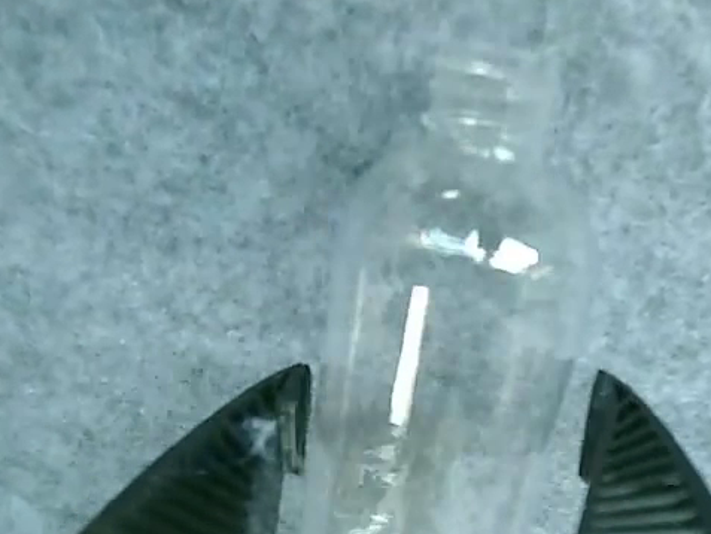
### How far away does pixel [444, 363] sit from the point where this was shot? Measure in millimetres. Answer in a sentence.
That's 126 millimetres.

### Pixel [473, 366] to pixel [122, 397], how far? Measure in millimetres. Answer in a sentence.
I get 76 millimetres.

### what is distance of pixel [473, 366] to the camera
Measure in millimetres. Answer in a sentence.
The camera is 126 millimetres from pixel [473, 366].

